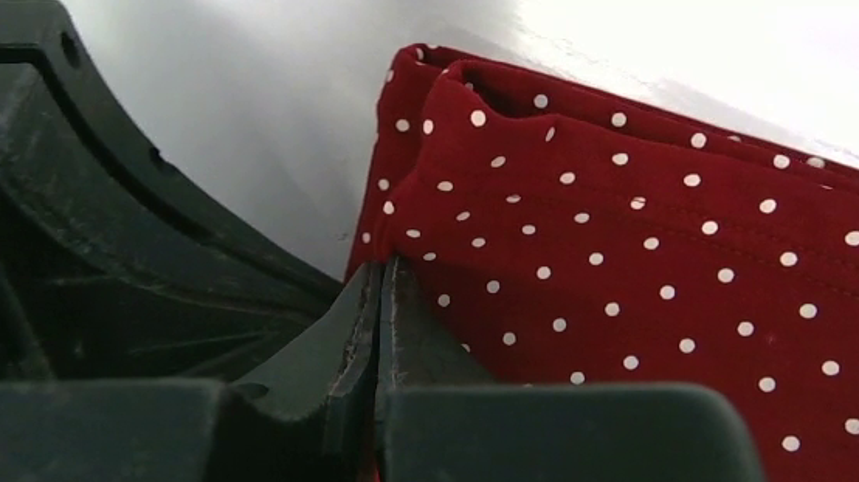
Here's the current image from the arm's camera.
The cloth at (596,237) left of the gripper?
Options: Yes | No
No
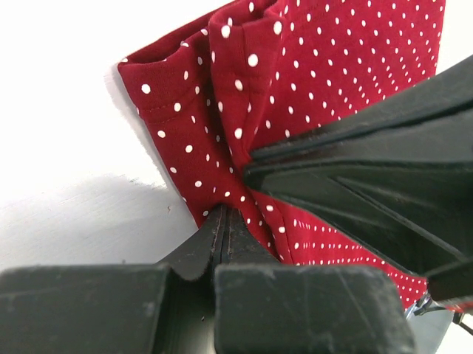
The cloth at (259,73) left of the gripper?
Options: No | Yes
No
